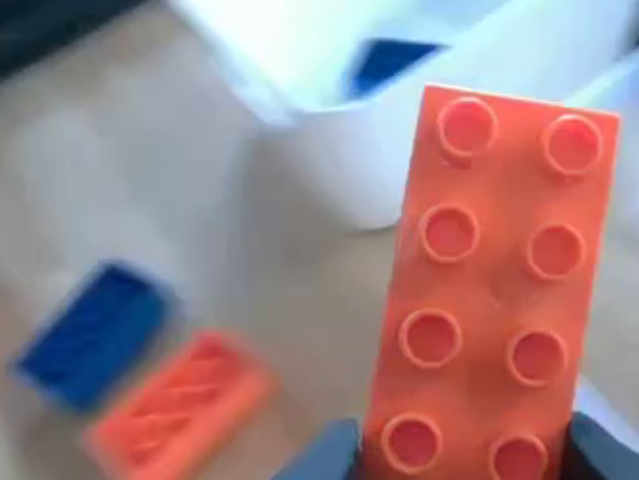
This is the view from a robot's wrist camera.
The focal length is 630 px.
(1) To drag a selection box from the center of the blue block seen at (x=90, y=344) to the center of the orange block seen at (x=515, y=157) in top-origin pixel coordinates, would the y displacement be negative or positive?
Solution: negative
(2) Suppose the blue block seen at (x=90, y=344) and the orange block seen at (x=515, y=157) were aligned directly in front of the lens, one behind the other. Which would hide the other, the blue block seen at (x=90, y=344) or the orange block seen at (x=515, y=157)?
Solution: the orange block
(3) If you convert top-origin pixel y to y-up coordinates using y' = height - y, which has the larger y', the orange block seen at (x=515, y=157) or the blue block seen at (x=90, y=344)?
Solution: the orange block
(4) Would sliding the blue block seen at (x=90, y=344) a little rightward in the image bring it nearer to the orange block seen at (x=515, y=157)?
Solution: yes
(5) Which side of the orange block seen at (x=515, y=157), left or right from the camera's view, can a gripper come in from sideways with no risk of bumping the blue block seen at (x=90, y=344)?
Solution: right
